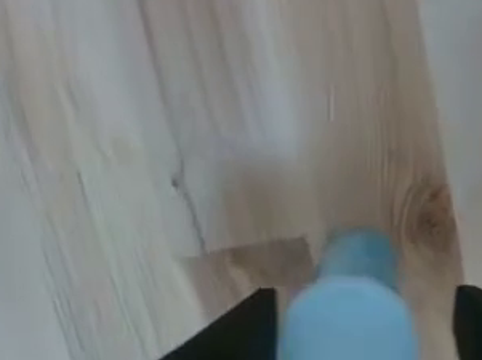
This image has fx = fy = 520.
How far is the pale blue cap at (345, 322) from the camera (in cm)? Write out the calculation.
Physical size ≈ 2.4 cm
Opposite edges: (284, 322), (413, 322)
Size in pixels = 413 - 284 = 129 px
Depth = focal length * physical size / size in pixels = 520 * 2.4 / 129 = 9.7 cm
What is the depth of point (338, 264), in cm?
11.2
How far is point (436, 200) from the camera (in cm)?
15.0
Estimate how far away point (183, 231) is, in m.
0.160
